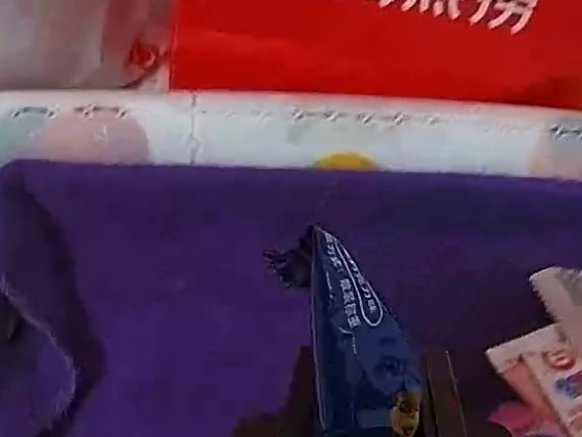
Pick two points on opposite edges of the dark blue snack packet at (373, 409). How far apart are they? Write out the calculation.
Real span ≈ 1.8 cm
Edges: (320, 422), (423, 398)
Span in the image = √((423 - 320)² + (422 - 398)²) = 106 px
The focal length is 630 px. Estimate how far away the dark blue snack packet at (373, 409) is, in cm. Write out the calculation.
Distance from the camera = focal length × real span / span in the image = 630 × 1.8 / 106 = 10.7 cm
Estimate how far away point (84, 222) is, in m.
0.215
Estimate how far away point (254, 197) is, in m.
0.236
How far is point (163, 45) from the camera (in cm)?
31.6
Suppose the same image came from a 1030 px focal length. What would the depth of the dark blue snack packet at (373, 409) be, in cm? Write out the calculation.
Distance from the camera = focal length × real span / span in the image = 1030 × 1.8 / 106 = 17.5 cm
